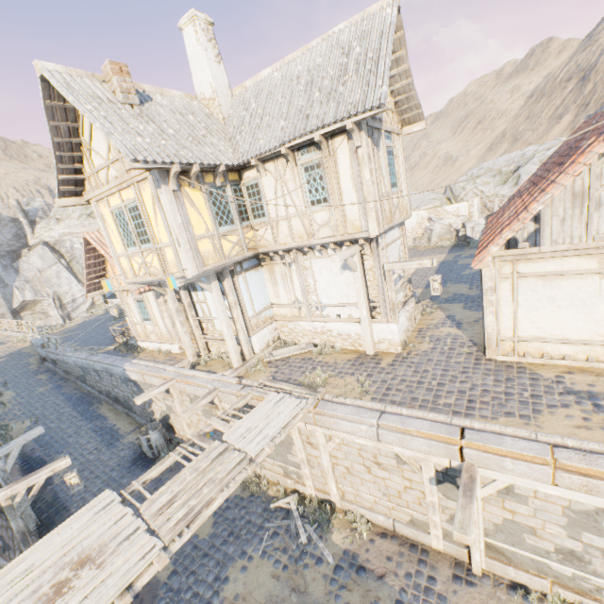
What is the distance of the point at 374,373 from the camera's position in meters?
9.23

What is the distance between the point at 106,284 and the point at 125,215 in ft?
9.09

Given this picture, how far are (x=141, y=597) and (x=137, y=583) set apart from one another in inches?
179

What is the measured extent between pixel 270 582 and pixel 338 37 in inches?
589

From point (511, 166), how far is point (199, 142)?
26489 millimetres

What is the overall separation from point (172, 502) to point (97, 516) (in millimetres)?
1550

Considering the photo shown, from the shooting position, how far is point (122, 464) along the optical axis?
41.6 ft

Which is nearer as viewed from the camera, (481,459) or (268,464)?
(481,459)

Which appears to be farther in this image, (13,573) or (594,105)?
(594,105)

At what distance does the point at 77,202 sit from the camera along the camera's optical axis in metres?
10.2

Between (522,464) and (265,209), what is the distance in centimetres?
946

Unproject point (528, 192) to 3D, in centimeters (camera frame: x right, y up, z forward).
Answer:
(639, 307, 851)

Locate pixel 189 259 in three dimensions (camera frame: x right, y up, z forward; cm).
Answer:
(-330, 126, 884)

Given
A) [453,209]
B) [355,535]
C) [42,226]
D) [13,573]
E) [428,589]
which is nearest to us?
[13,573]

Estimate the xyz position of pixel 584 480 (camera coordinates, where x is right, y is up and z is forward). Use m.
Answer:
(4.69, -2.97, 5.01)

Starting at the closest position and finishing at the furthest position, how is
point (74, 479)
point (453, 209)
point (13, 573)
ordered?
point (13, 573), point (74, 479), point (453, 209)

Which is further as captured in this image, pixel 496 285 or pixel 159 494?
pixel 496 285

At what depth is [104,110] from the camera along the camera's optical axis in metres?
7.86

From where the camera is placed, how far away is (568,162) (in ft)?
21.9

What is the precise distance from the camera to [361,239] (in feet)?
29.9

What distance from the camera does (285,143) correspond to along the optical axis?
8.74 metres

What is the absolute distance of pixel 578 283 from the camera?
277 inches

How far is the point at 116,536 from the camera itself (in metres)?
5.55
